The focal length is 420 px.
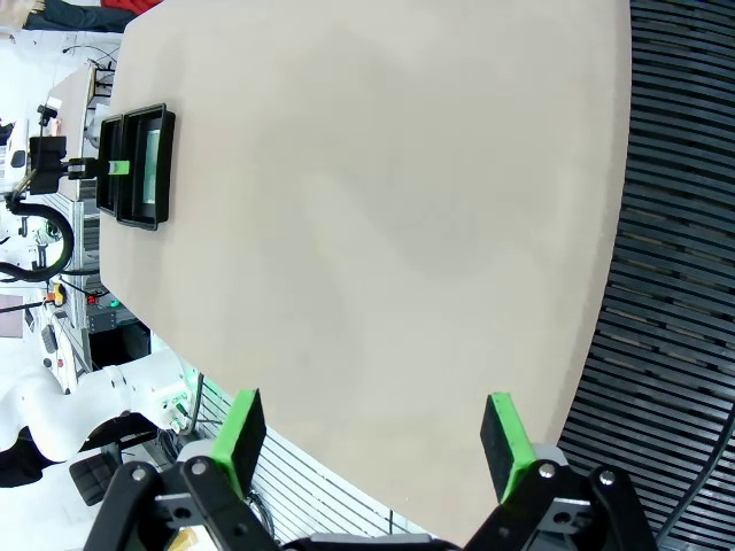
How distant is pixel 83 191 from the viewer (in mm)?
1423

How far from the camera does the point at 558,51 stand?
9.19 inches

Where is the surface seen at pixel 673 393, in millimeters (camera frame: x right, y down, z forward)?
(193, 67, 201)

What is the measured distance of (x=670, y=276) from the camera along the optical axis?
0.199 m

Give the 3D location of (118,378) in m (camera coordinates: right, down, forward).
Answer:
(-0.543, 0.200, 0.766)

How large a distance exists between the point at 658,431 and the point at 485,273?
0.558ft

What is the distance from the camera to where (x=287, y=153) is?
40.0 cm

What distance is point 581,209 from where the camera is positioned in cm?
24.6

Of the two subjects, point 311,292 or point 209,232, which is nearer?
point 311,292

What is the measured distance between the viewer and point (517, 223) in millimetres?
276

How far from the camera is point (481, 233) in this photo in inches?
11.54

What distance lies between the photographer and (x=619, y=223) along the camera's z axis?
21.5 centimetres

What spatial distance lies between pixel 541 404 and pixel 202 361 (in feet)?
1.519

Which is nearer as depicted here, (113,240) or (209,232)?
(209,232)

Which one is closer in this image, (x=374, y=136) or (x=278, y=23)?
(x=374, y=136)

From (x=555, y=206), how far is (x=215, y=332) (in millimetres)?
441

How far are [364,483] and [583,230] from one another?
1.061 ft
